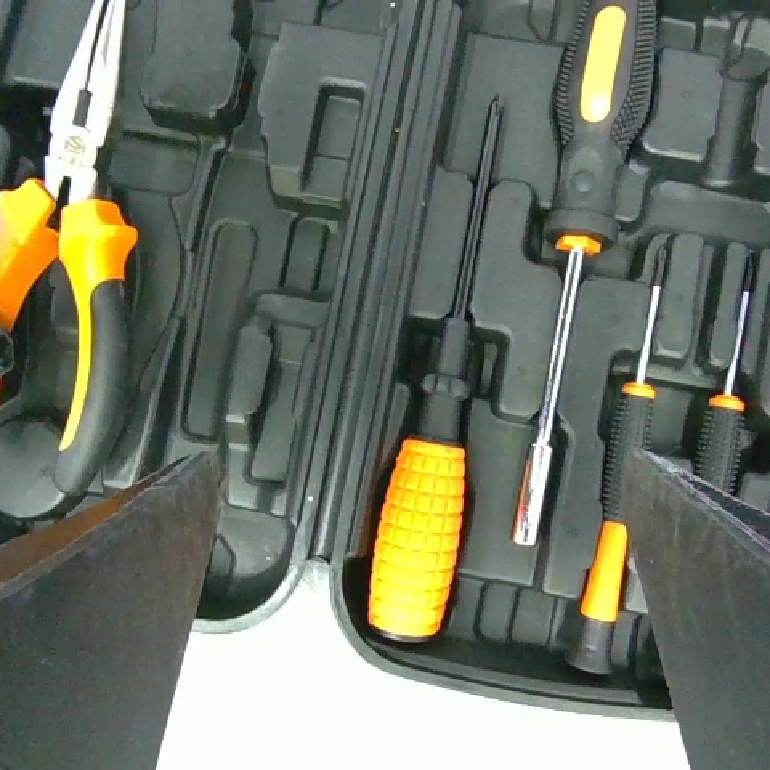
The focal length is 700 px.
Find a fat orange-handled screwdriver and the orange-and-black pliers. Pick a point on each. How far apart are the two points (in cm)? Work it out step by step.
Fat orange-handled screwdriver: pixel (425, 496), depth ≈ 22.1 cm
Orange-and-black pliers: pixel (95, 239), depth ≈ 20.9 cm
Gap across the image ≈ 12.8 cm
Depth gap = 22.1 − 20.9 = 1.2 cm
Straight-line distance = √(gap across the image² + depth gap²) = √(12.8² + 1.2²) = 12.9 cm
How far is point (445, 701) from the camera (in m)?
0.249
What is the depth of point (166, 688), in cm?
12.0
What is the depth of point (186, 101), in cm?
23.8
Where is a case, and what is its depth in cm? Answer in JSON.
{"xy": [302, 105], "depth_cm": 23.8}
